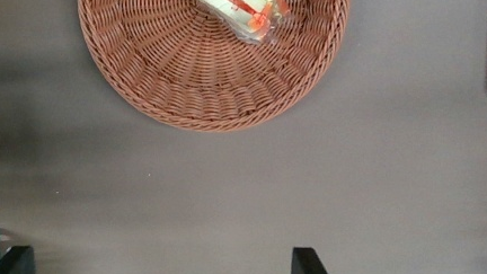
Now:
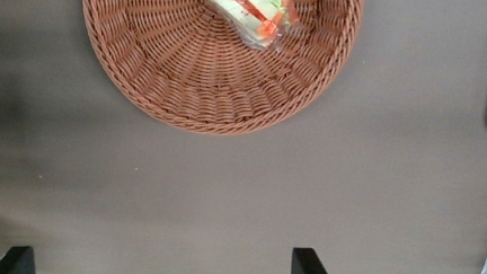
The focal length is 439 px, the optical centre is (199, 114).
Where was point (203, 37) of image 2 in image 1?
[199, 38]
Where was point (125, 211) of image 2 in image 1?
[143, 217]
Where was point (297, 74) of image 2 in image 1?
[294, 64]
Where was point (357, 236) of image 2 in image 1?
[374, 218]
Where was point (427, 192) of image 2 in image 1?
[439, 166]
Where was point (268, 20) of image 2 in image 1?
[258, 13]
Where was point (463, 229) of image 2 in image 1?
[480, 200]
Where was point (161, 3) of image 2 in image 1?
[155, 10]
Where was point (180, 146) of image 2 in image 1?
[189, 147]
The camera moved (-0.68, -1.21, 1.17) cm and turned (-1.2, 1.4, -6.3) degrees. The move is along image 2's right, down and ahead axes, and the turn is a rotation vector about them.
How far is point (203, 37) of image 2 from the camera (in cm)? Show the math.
Match in image 1: (199, 38)
Lens distortion: small
Without the rotation = (199, 38) rotated by (1.2, -1.4, 6.3) degrees = (197, 28)
Disparity in y = 28 - 37 = -9 px, too small to triangulate
Depth ~ 51.0 cm
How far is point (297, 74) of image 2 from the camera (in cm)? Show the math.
Match in image 1: (294, 64)
Lens distortion: small
Without the rotation = (294, 64) rotated by (1.2, -1.4, 6.3) degrees = (288, 65)
Disparity in x = 288 - 297 = -9 px, too small to triangulate
Depth ~ 50.5 cm
